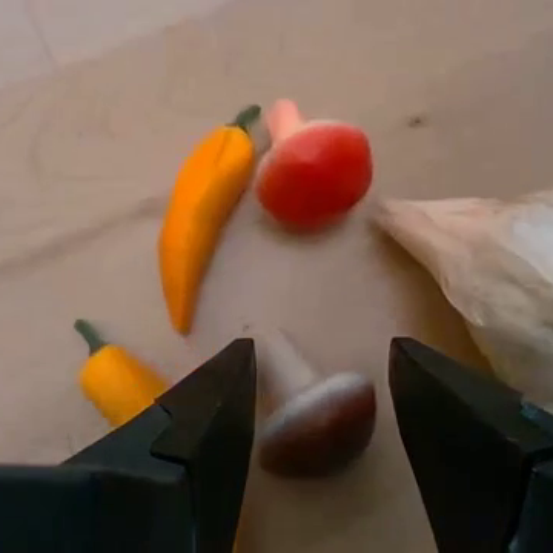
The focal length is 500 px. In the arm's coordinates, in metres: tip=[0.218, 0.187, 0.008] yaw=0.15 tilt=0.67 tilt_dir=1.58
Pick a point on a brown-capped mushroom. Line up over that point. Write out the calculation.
Brown-capped mushroom: pixel (311, 418)
Where the gripper would land: (320, 370)
Offset right in the picture ≈ -0.003 m
Offset up in the picture ≈ -0.011 m
Picture right, in the arm's axes = (cos(yaw), sin(yaw)) = (cos(0.15), sin(0.15)) = (0.989, 0.149)
Picture up, in the arm's axes = (-sin(yaw), cos(yaw)) = (-0.149, 0.989)
Move = offset right × picture right + offset up × picture up = -0.003 × (0.989, 0.149) + (-0.011) × (-0.149, 0.989) = (-0.001, -0.011) m
Target = tip + move = (0.218, 0.187) + (-0.001, -0.011) = (0.217, 0.176) m
Length of the move = √((-0.001)² + (-0.011)²) = 0.011 m
Lined up before moving (within 0.02 m)? 0.011 < 0.02, so yes
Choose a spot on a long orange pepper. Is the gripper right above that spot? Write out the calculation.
Long orange pepper: pixel (200, 214)
Where the gripper would land: (320, 370)
Offset right in the picture ≈ -0.028 m
Offset up in the picture ≈ 0.037 m
Picture right, in the arm's axes = (cos(yaw), sin(yaw)) = (cos(0.15), sin(0.15)) = (0.989, 0.149)
Picture up, in the arm's axes = (-sin(yaw), cos(yaw)) = (-0.149, 0.989)
Move = offset right × picture right + offset up × picture up = -0.028 × (0.989, 0.149) + 0.037 × (-0.149, 0.989) = (-0.033, 0.032) m
Target = tip + move = (0.218, 0.187) + (-0.033, 0.032) = (0.185, 0.219) m
Length of the move = √((-0.033)² + 0.032²) = 0.046 m
Lined up (within 0.02 m)? 0.046 ≥ 0.02, so no
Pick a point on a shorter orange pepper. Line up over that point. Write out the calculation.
Shorter orange pepper: pixel (115, 378)
Where the gripper would land: (320, 370)
Offset right in the picture ≈ -0.045 m
Offset up in the picture ≈ -0.002 m
Picture right, in the arm's axes = (cos(yaw), sin(yaw)) = (cos(0.15), sin(0.15)) = (0.989, 0.149)
Picture up, in the arm's axes = (-sin(yaw), cos(yaw)) = (-0.149, 0.989)
Move = offset right × picture right + offset up × picture up = -0.045 × (0.989, 0.149) + (-0.002) × (-0.149, 0.989) = (-0.044, -0.009) m
Target = tip + move = (0.218, 0.187) + (-0.044, -0.009) = (0.174, 0.178) m
Length of the move = √((-0.044)² + (-0.009)²) = 0.045 m
Lined up before moving (within 0.02 m)? 0.045 ≥ 0.02, so no
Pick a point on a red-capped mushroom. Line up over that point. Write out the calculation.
Red-capped mushroom: pixel (311, 169)
Where the gripper would land: (320, 370)
Offset right in the picture ≈ -0.004 m
Offset up in the picture ≈ 0.043 m
Picture right, in the arm's axes = (cos(yaw), sin(yaw)) = (cos(0.15), sin(0.15)) = (0.989, 0.149)
Picture up, in the arm's axes = (-sin(yaw), cos(yaw)) = (-0.149, 0.989)
Move = offset right × picture right + offset up × picture up = -0.004 × (0.989, 0.149) + 0.043 × (-0.149, 0.989) = (-0.010, 0.042) m
Target = tip + move = (0.218, 0.187) + (-0.010, 0.042) = (0.208, 0.229) m
Length of the move = √((-0.010)² + 0.042²) = 0.043 m
Lined up before moving (within 0.02 m)? 0.043 ≥ 0.02, so no
